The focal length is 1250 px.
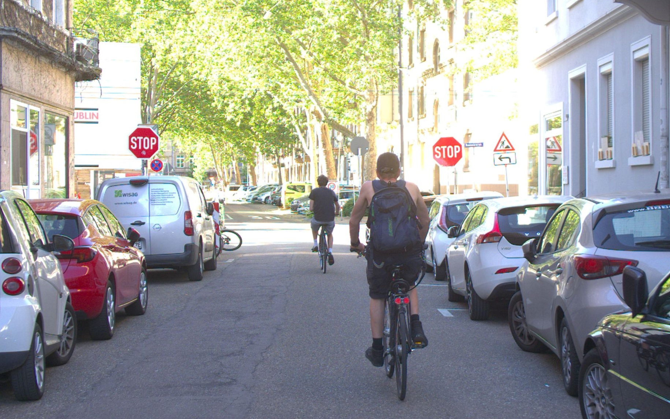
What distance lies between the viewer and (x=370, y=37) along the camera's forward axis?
2289 inches

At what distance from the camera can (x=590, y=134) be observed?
2743 centimetres

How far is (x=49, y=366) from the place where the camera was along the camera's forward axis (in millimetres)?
9264

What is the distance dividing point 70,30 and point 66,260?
20.8 metres

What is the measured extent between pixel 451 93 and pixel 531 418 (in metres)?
58.2

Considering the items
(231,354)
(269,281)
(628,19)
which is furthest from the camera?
(628,19)

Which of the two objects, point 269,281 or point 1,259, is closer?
point 1,259

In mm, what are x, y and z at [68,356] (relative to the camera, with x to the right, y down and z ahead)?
(-2303, 1266, 10842)

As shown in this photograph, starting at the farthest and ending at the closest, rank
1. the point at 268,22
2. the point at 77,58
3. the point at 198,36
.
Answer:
the point at 198,36 → the point at 268,22 → the point at 77,58

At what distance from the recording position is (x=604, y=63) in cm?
2514

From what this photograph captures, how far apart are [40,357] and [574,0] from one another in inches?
845

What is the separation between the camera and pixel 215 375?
1011cm

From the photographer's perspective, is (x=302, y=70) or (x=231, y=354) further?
(x=302, y=70)

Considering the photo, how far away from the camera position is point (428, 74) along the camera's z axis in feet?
237

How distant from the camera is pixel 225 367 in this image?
10.5 m

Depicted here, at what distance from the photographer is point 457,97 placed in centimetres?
6463

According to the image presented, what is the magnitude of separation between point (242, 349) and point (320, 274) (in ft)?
34.4

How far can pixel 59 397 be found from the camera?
9.16 metres

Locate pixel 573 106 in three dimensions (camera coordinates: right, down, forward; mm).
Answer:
(5351, -2287, 28181)

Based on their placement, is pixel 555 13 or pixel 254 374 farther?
pixel 555 13

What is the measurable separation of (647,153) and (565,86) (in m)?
7.72

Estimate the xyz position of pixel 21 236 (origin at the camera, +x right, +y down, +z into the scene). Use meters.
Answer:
(-2.24, 0.19, 8.95)

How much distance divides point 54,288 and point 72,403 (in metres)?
0.85
